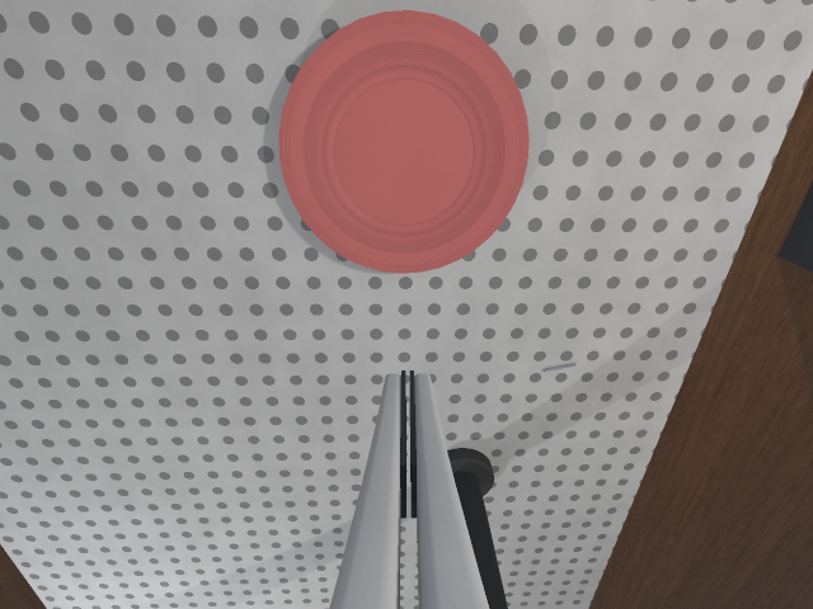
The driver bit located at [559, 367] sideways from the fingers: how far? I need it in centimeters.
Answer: I'd say 18.0 centimetres to the right.
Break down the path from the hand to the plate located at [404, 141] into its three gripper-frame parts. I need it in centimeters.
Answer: 0.2 centimetres to the left, 3.3 centimetres up and 30.9 centimetres forward, gripper frame.
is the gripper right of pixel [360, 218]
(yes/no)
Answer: Yes.
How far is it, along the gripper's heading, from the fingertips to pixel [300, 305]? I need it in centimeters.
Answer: 31.5 centimetres more.
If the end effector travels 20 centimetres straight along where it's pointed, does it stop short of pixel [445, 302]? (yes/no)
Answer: Yes.
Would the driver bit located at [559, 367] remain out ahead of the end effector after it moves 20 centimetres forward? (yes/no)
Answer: Yes.
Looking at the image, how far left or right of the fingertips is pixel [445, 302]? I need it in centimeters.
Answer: Just about 4.1 centimetres to the right.
